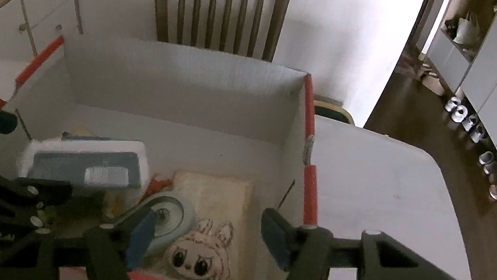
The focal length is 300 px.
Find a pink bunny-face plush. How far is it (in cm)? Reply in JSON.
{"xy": [199, 256], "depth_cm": 19.8}
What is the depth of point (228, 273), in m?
0.197
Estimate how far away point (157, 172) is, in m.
0.311
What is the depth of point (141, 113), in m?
0.359
